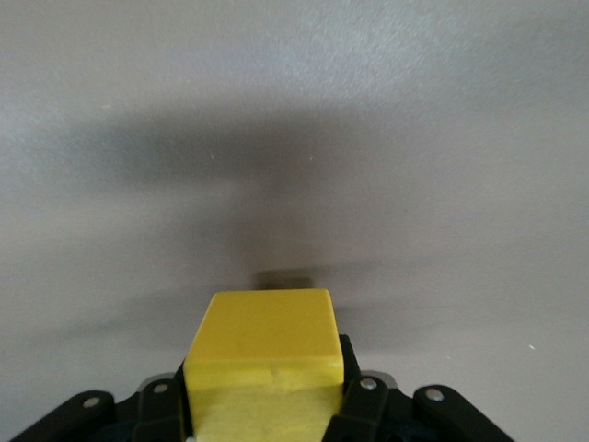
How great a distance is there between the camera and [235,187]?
0.506 ft

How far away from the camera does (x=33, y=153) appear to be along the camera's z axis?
0.494 feet

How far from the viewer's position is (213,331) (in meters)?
0.124

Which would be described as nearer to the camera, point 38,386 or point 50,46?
point 50,46

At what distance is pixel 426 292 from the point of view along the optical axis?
16.7 centimetres

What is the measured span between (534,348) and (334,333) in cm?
12.0

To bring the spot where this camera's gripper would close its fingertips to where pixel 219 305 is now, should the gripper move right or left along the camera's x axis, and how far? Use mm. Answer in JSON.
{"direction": "left", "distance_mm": 20}

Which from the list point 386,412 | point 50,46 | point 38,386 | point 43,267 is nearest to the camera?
point 386,412

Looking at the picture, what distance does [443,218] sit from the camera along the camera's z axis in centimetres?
15.6

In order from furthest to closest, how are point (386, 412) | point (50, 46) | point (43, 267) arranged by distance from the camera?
point (43, 267) > point (50, 46) > point (386, 412)

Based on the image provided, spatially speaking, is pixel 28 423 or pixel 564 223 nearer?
pixel 564 223

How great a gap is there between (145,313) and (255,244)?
6.6cm

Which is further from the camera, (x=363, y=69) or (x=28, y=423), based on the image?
(x=28, y=423)

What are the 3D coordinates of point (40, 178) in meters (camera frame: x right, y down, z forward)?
(-0.112, -0.019, 0.154)

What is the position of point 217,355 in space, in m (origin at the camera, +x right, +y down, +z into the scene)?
(-0.025, 0.042, 0.111)

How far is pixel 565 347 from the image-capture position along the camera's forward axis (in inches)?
6.89

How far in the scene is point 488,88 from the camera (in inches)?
5.49

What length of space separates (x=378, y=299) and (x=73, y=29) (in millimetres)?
170

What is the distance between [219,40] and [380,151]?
7.7 cm

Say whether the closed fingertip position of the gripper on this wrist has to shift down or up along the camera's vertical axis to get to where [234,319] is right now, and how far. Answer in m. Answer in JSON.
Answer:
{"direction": "up", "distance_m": 0.024}

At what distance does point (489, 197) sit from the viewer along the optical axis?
153 mm

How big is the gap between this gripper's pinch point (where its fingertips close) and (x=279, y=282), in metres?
0.032

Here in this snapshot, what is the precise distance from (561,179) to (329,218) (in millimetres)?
100

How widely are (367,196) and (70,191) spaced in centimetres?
13.0

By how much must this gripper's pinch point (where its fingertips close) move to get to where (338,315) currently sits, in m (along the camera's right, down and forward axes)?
(0.031, -0.015, 0.008)

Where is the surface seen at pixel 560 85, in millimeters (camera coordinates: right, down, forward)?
(103, -54, 138)

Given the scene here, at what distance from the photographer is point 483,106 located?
142mm
